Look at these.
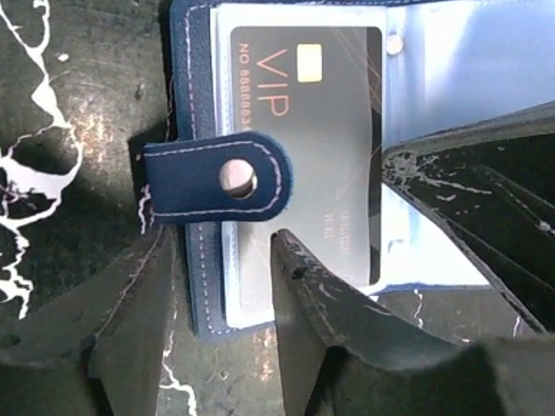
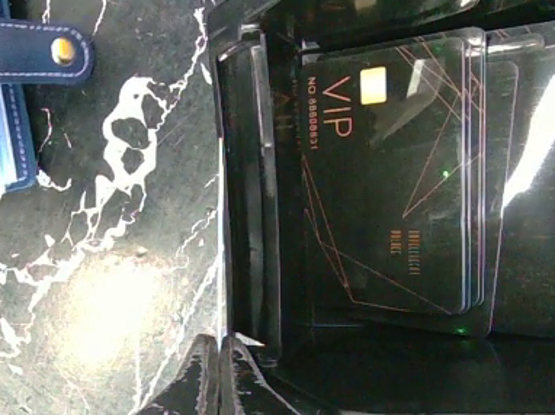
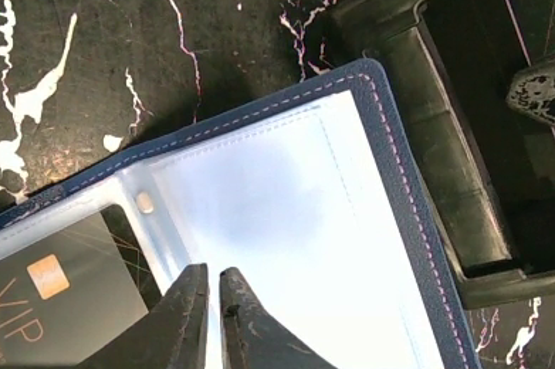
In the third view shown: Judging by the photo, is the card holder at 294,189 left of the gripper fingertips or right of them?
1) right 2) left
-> 1
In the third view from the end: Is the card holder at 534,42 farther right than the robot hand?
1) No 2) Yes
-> 2
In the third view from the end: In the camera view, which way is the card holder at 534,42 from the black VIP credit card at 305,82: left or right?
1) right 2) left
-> 1
